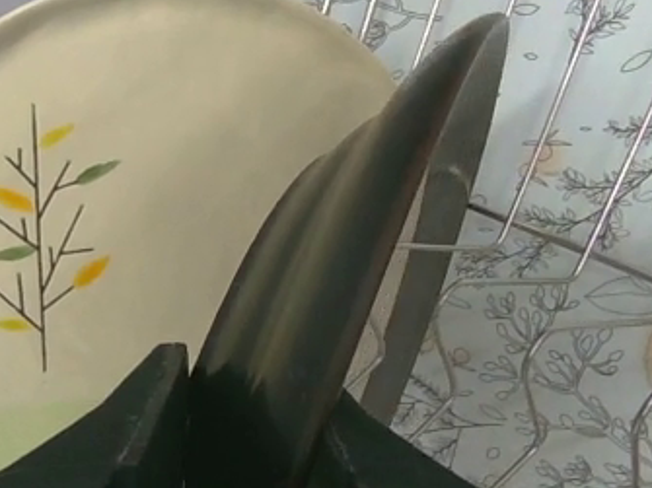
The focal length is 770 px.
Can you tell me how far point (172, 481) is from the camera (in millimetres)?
114

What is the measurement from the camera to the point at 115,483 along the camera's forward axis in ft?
0.257

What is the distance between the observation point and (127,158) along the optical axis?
0.245 m

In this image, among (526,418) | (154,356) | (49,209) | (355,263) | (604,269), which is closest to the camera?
(355,263)

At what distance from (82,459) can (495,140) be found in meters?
0.250

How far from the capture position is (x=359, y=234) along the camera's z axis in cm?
11.3

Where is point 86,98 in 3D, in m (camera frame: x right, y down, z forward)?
(-0.075, -0.046, 0.233)

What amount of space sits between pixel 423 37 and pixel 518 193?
0.074 meters

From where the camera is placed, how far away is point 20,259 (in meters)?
0.242

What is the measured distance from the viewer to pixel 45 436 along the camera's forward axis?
0.865 ft

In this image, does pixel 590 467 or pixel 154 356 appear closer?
pixel 154 356

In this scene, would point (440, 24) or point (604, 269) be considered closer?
point (604, 269)

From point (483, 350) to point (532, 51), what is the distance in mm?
118

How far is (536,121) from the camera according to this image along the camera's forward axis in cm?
29.8

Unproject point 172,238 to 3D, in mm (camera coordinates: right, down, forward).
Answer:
(-53, -2, 260)

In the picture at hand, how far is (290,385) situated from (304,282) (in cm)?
1.6

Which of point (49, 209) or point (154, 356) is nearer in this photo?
point (154, 356)

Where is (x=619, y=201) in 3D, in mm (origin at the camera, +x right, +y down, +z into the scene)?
(104, -15, 284)

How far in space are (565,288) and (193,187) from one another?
0.145m

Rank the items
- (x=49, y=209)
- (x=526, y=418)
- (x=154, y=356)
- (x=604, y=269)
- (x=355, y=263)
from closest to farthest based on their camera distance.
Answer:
(x=355, y=263), (x=154, y=356), (x=49, y=209), (x=604, y=269), (x=526, y=418)

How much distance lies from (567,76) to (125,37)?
15.9 cm

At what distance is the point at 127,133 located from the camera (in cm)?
24.2

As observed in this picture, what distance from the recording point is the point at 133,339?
10.47 inches
